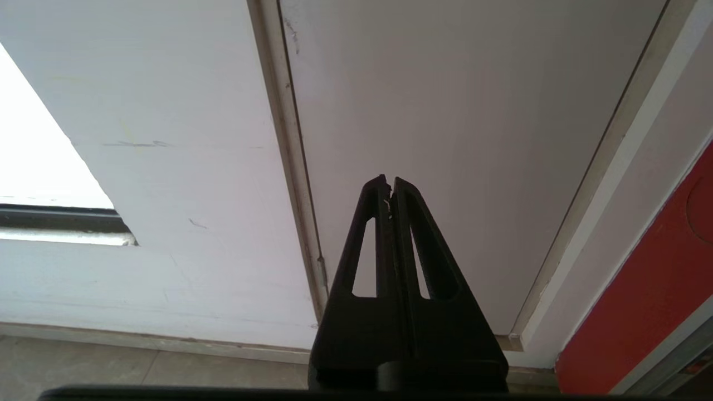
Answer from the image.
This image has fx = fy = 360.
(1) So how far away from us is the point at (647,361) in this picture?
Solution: Looks like 62.9 cm.
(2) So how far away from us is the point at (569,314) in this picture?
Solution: Looks like 84.7 cm.
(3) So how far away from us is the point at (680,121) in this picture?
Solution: Looks like 51.8 cm.
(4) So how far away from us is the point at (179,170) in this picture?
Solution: Looks like 68.9 cm.
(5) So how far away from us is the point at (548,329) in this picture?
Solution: Looks like 89.8 cm.
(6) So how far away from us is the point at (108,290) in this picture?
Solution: Looks like 102.2 cm.
